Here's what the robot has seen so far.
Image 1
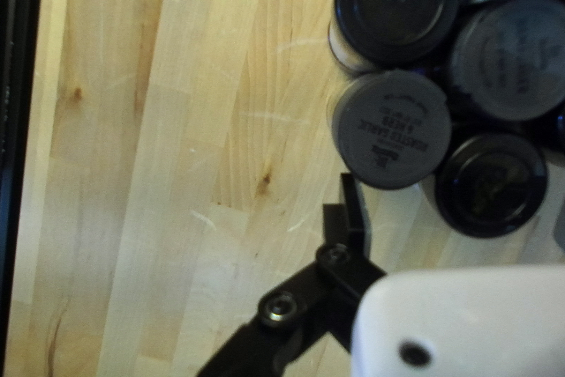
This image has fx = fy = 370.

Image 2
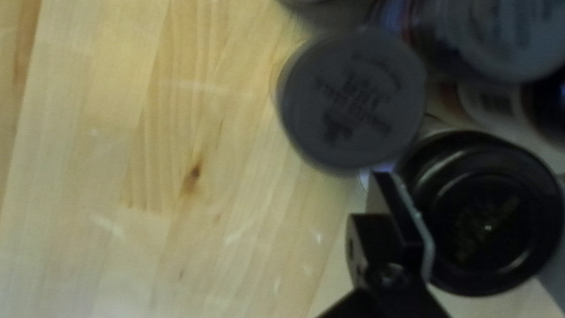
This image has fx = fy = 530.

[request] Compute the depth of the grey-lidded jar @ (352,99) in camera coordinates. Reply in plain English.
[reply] The grey-lidded jar @ (352,99) has a depth from the camera of 15.2 cm.
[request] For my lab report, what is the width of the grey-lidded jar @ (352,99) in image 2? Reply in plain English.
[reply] In reality, the grey-lidded jar @ (352,99) in image 2 is 4.3 cm wide.
